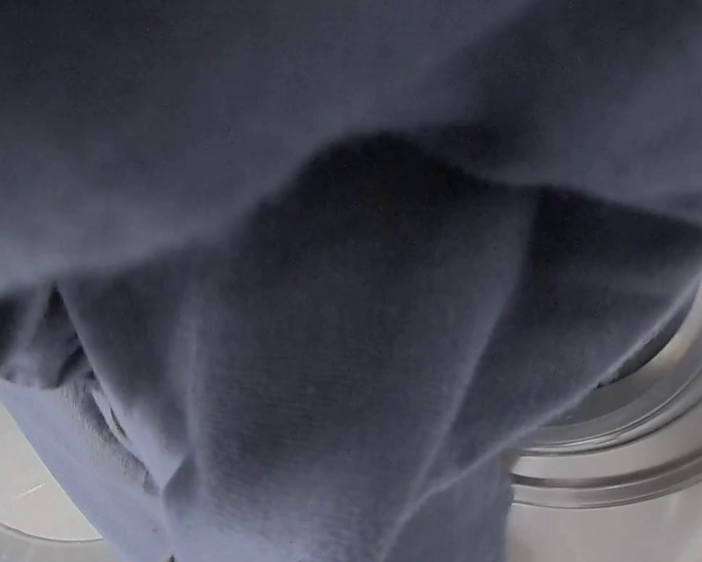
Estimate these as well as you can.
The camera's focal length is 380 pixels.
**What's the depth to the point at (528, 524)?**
32.7 centimeters from the camera.

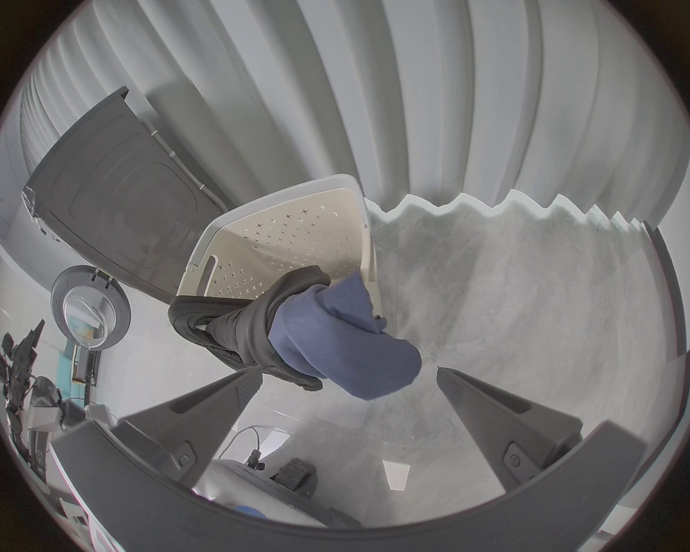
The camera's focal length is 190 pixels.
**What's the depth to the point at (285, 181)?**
65.4 centimeters from the camera.

